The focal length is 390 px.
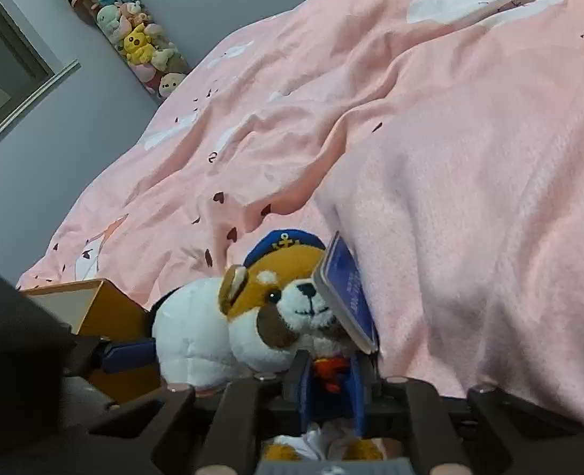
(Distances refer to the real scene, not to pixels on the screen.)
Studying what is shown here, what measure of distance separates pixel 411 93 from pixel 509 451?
0.36m

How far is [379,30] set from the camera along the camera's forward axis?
469 millimetres

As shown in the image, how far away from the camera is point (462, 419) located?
76 millimetres

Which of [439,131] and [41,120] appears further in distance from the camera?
[41,120]

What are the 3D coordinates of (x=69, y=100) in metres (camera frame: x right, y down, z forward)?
(-1.105, -0.683, 1.677)

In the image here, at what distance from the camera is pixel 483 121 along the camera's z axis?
14.5cm

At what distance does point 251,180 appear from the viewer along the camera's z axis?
0.38 m

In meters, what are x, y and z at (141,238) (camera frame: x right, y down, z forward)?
(-0.190, -0.001, 0.482)

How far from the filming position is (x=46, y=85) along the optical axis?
1.57 meters

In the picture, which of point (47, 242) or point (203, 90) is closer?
point (203, 90)

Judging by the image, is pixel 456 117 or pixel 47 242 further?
pixel 47 242

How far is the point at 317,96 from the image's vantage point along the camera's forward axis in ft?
1.34

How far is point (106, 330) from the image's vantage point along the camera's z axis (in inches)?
9.92

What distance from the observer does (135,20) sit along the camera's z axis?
179.0 cm

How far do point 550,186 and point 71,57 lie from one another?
222.8 centimetres

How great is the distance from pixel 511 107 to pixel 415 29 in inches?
13.25

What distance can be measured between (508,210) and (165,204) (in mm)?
475

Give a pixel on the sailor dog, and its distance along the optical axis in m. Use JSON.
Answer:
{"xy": [287, 314], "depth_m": 0.146}
